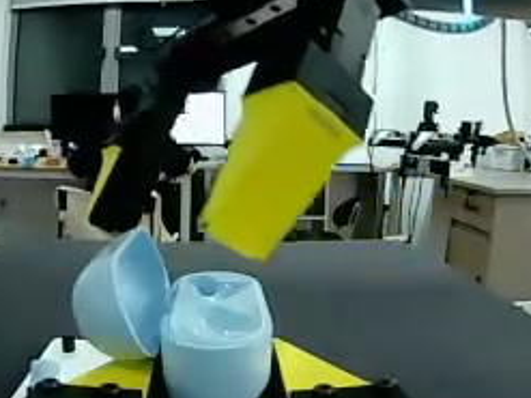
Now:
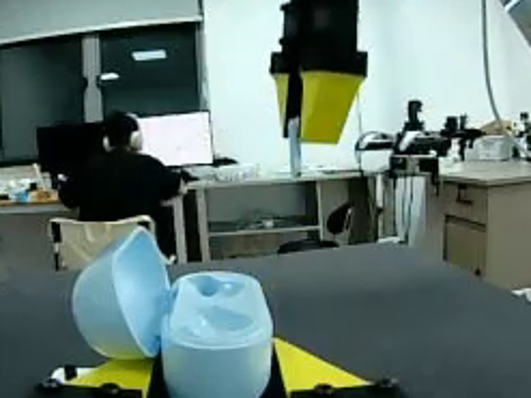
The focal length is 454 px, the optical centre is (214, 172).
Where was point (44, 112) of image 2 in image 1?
[59, 79]
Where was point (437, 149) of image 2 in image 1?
[449, 152]
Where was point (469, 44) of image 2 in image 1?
[490, 50]
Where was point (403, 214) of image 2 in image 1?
[409, 212]
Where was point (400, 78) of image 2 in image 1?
[418, 79]
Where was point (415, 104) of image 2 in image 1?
[432, 105]
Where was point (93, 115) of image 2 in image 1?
[109, 86]
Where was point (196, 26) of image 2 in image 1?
hidden
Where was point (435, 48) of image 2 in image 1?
[456, 51]
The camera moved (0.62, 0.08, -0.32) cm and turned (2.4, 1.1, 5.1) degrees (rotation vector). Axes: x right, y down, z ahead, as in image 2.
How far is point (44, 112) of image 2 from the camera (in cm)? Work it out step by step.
Same point in image 1: (59, 79)
Lens distortion: too large to triangulate
Depth ≈ 294.8 cm
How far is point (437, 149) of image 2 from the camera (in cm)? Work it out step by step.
Same point in image 1: (449, 152)
Lens distortion: too large to triangulate
Depth ≈ 190.6 cm
